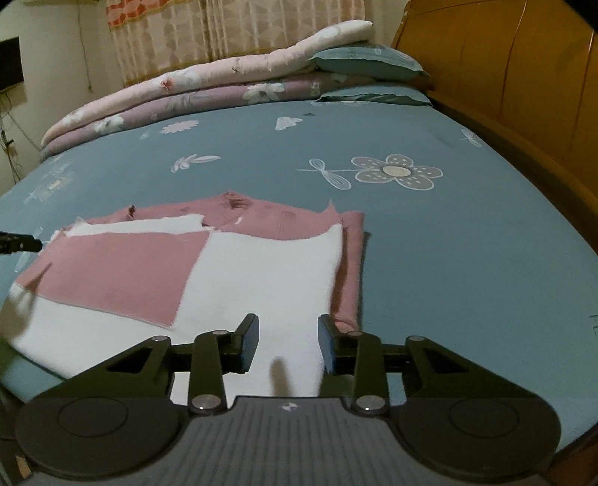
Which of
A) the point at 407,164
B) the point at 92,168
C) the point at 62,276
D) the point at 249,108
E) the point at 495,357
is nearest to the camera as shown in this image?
the point at 495,357

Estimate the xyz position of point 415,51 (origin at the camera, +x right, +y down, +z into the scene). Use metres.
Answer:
(0.562, -0.932, 0.908)

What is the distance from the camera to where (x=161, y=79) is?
913 mm

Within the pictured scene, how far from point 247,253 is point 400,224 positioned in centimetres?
18.2

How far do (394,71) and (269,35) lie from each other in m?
1.579

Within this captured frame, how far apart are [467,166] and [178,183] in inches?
21.06

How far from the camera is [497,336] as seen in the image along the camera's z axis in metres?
0.185

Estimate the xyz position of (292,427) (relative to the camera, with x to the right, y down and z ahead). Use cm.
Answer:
(0.0, 3.5, 5.0)

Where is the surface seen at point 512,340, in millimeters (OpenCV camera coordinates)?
(194, 72, 178)

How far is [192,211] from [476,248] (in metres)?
0.360

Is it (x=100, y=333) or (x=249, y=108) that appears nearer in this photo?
(x=100, y=333)

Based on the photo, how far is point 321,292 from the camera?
0.744 ft

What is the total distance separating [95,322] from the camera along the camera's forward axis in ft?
0.715

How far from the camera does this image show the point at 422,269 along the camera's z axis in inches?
10.02

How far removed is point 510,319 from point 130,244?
411 mm

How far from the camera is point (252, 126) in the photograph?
673 millimetres

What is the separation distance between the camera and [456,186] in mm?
374

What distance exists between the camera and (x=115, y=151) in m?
0.718

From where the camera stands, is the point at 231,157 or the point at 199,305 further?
the point at 231,157

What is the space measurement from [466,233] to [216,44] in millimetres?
2473

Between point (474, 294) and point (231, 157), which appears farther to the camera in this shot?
point (231, 157)

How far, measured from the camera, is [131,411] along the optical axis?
4.8 centimetres

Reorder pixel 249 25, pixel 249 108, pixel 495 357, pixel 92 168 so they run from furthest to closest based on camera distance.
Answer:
1. pixel 249 25
2. pixel 249 108
3. pixel 92 168
4. pixel 495 357
